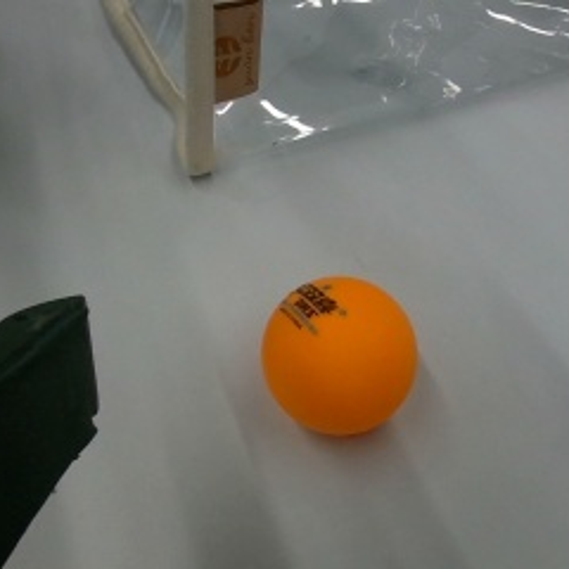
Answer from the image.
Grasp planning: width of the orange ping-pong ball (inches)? 1.5
